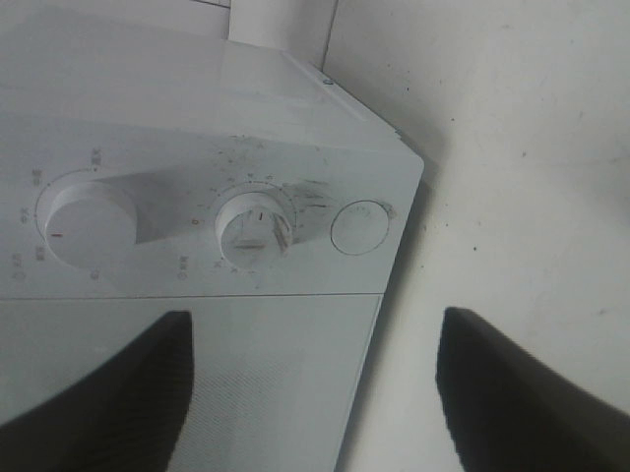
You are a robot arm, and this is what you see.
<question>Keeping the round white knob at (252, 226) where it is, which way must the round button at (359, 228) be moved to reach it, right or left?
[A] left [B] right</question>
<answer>[A] left</answer>
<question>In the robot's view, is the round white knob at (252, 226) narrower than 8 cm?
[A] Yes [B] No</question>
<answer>[A] Yes</answer>
